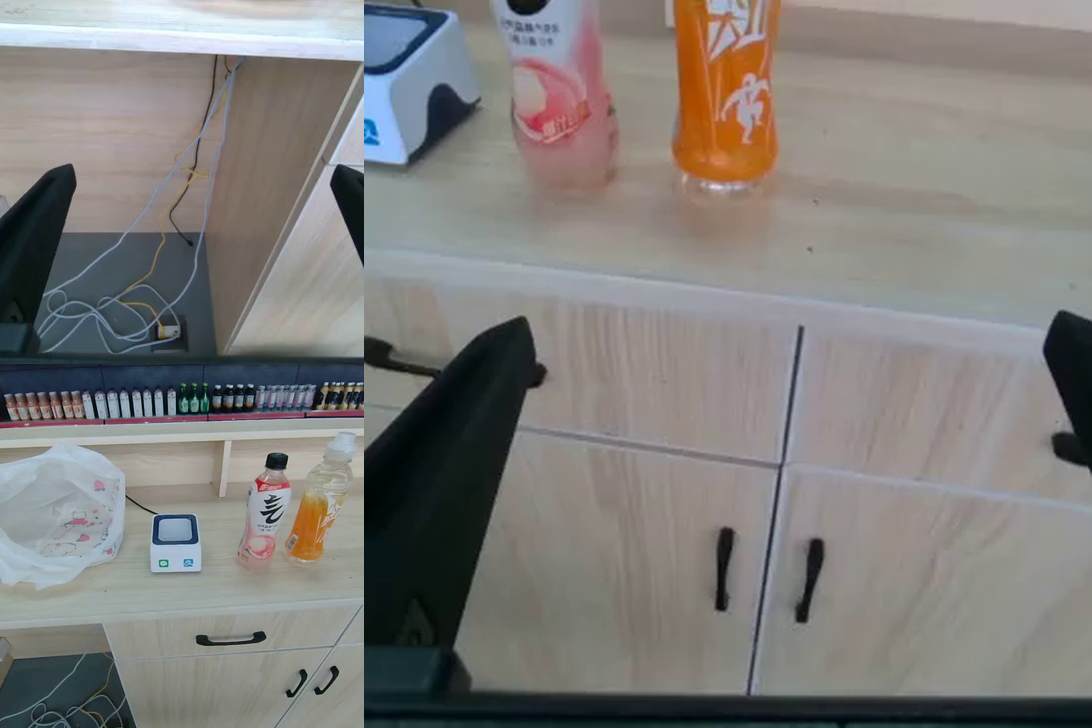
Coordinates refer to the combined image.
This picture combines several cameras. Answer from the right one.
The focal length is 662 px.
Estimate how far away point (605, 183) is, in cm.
44.3
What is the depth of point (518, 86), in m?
0.385
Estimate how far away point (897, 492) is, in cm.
47.7
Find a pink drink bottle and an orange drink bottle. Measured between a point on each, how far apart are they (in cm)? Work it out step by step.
Pink drink bottle: pixel (557, 92), depth ≈ 38.4 cm
Orange drink bottle: pixel (723, 92), depth ≈ 37.9 cm
Gap across the image ≈ 9.7 cm
Depth gap = 38.4 - 37.9 = 0.5 cm
Straight-line distance = √(gap across the image² + depth gap²) = √(9.7² + 0.5²) = 9.7 cm
